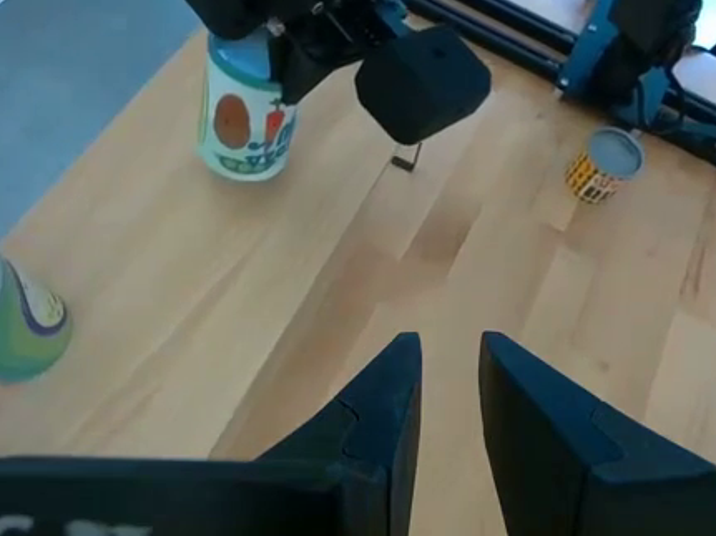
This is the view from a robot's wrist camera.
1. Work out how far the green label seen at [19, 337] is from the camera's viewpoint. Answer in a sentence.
The green label seen at [19, 337] sits about 0.301 metres away.
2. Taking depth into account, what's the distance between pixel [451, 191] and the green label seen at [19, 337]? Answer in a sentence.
My estimate is 0.421 metres.
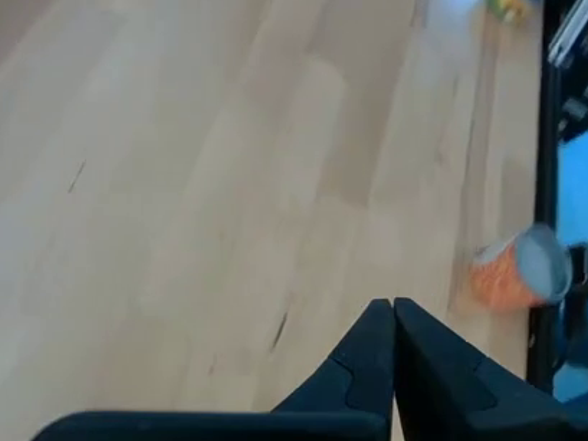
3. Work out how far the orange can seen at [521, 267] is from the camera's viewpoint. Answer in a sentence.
The orange can seen at [521, 267] sits about 0.366 metres away.
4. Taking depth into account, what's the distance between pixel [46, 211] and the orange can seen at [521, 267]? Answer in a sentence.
My estimate is 0.352 metres.
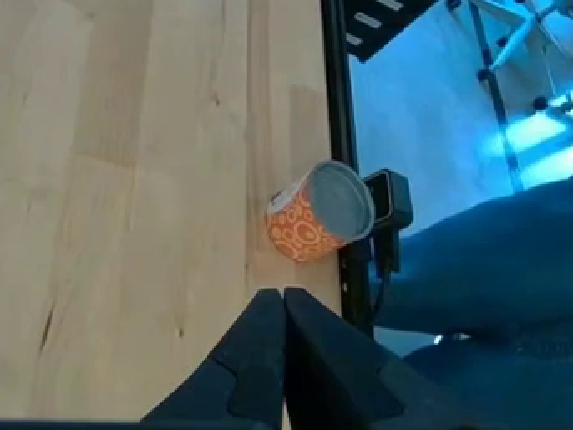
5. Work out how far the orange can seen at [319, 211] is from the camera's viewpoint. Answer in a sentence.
The orange can seen at [319, 211] sits about 0.405 metres away.
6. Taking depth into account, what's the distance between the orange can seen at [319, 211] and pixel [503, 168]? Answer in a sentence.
My estimate is 2.315 metres.
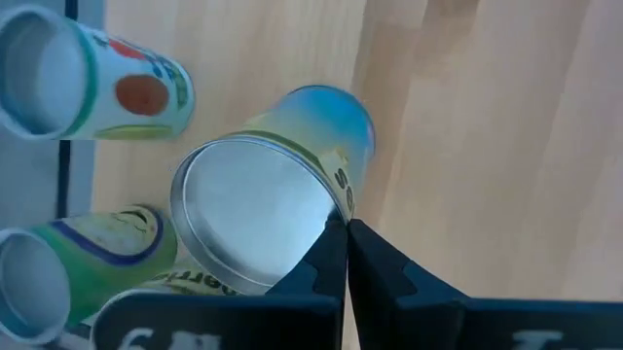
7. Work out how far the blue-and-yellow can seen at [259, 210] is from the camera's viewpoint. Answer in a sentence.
The blue-and-yellow can seen at [259, 210] sits about 0.120 metres away.
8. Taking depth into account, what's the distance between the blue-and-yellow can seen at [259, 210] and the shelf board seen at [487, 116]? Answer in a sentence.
My estimate is 0.287 metres.
